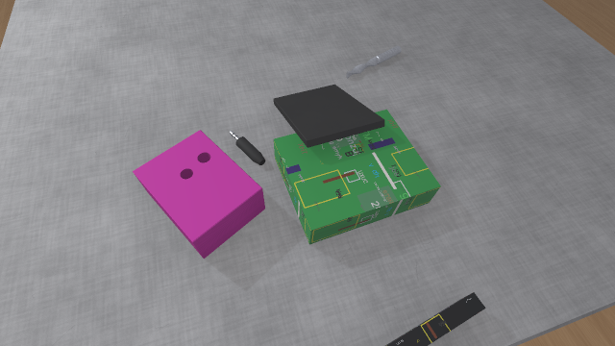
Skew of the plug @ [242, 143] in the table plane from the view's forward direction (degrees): 47 deg
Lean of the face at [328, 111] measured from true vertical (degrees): 67 deg
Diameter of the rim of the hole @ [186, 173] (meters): 0.009m
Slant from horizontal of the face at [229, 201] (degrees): 0 deg
